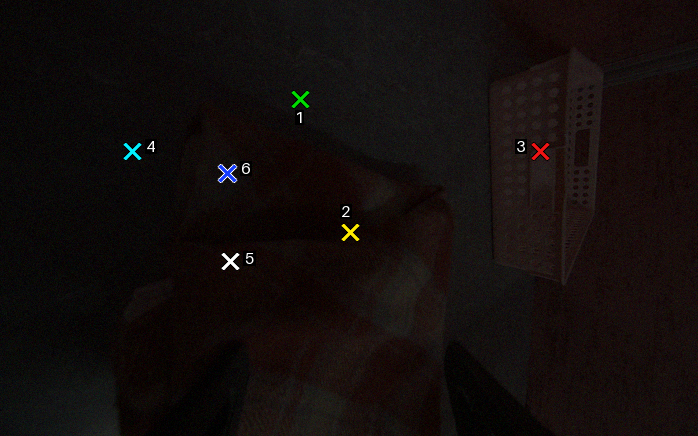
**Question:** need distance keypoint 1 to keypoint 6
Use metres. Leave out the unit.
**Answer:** 0.073

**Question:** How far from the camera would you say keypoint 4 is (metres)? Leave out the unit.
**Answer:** 0.097

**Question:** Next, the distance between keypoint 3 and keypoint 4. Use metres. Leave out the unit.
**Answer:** 0.370

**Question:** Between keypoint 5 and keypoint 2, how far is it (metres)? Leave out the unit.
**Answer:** 0.068

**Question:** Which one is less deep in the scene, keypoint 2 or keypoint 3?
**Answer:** keypoint 2

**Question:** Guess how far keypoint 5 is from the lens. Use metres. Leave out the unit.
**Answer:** 0.084

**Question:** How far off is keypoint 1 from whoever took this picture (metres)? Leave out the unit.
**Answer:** 0.144

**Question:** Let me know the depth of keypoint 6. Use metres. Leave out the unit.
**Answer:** 0.094

